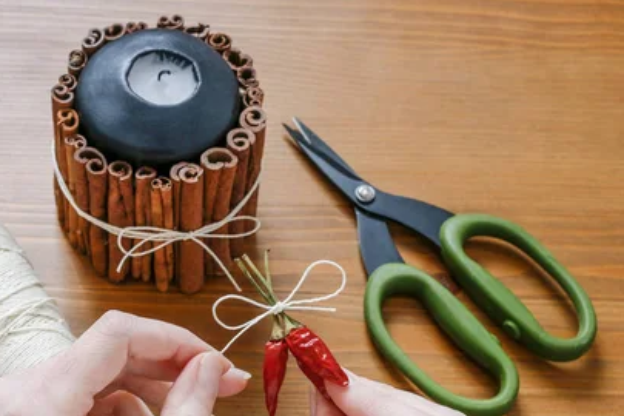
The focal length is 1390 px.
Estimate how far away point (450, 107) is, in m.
0.74
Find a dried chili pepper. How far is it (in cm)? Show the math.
Pixel: (291, 344)
Endpoints: (244, 254), (327, 396)
Size in pixels = sqrt((327 - 244)**2 + (396 - 254)**2) = 164 px
Actual size ~ 7.0 cm
Depth = focal length * actual size / size in pixels = 1390 * 7.0 / 164 = 59.3 cm
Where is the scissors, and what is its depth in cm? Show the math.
Pixel: (439, 295)
Endpoints: (285, 128), (569, 359)
Size in pixels = sqrt((569 - 285)**2 + (359 - 128)**2) = 366 px
Actual size ~ 17.5 cm
Depth = focal length * actual size / size in pixels = 1390 * 17.5 / 366 = 66.5 cm
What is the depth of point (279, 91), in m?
0.73
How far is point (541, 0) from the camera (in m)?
0.79
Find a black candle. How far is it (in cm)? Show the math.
Pixel: (156, 97)
Endpoints: (76, 102), (238, 93)
Size in pixels = sqrt((238 - 76)**2 + (102 - 93)**2) = 162 px
Actual size ~ 7.2 cm
Depth = focal length * actual size / size in pixels = 1390 * 7.2 / 162 = 61.8 cm
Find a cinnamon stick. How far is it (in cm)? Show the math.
Pixel: (63, 164)
Endpoints: (65, 110), (74, 247)
Size in pixels = sqrt((74 - 65)**2 + (247 - 110)**2) = 137 px
Actual size ~ 6.1 cm
Depth = focal length * actual size / size in pixels = 1390 * 6.1 / 137 = 61.9 cm
